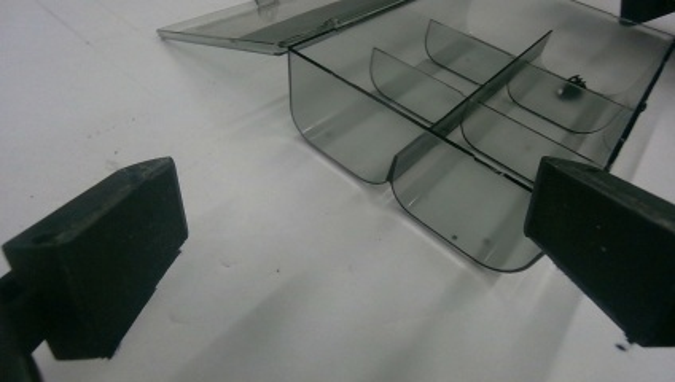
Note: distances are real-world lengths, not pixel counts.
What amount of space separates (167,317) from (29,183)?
0.289ft

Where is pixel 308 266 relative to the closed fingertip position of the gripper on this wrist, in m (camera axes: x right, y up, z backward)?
(-0.016, -0.033, -0.022)

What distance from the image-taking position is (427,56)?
0.238 m

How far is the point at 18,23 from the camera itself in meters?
0.217

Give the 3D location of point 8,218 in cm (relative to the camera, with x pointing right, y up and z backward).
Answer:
(-12.4, -1.0, -13.0)

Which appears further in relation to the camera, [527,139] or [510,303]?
[527,139]

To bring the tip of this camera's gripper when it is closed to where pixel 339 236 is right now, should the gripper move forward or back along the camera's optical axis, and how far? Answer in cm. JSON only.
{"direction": "forward", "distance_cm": 3.2}

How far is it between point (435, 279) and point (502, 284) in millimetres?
27

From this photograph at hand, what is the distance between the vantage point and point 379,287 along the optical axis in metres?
0.128

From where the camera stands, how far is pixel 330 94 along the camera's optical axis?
141 mm

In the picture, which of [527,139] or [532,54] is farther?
[532,54]

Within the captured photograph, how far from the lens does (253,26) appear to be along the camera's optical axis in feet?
0.809

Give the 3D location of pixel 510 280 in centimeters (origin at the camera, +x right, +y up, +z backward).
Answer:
(6.8, -3.5, -13.5)

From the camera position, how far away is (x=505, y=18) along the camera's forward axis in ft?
0.795

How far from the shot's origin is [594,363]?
11.8cm

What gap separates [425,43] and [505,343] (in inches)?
7.44

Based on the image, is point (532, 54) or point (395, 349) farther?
point (532, 54)

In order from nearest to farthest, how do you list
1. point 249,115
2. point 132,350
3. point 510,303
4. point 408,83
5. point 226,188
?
point 132,350 → point 510,303 → point 226,188 → point 249,115 → point 408,83

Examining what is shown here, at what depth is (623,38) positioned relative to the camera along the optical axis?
20.6 cm

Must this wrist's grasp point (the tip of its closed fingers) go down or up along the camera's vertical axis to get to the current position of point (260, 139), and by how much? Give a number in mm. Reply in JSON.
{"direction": "up", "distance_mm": 21}

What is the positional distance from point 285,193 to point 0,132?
134 millimetres

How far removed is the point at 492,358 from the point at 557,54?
0.706ft

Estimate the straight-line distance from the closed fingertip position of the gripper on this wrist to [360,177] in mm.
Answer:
54

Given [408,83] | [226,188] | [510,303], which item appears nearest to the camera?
[510,303]

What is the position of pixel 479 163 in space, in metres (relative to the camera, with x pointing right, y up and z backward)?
(0.046, 0.009, -0.111)

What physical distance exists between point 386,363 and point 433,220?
6.1 centimetres

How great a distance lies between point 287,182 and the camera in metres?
0.156
